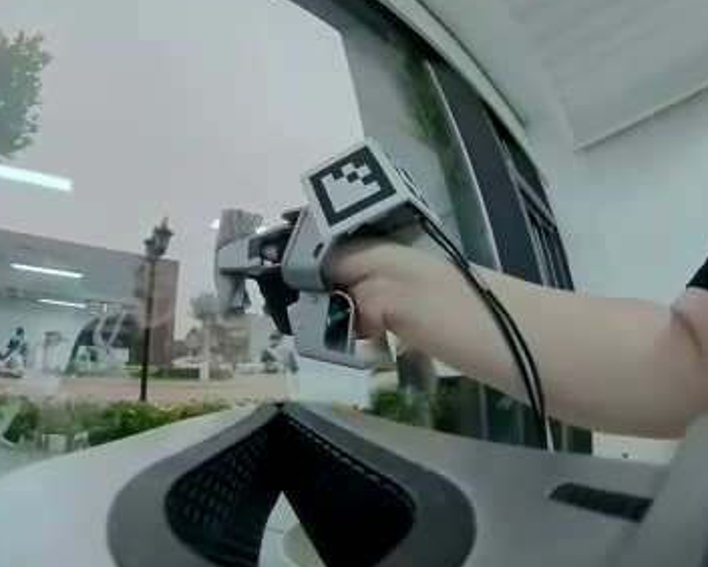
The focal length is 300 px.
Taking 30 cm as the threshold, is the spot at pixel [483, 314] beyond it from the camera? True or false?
false
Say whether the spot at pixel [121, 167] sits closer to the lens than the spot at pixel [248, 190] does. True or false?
true
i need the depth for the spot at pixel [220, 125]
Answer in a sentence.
The camera is separated from the spot at pixel [220, 125] by 60.2 cm.
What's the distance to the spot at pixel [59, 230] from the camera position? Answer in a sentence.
From the viewpoint of this photo, the spot at pixel [59, 230] is 34.8 cm away.
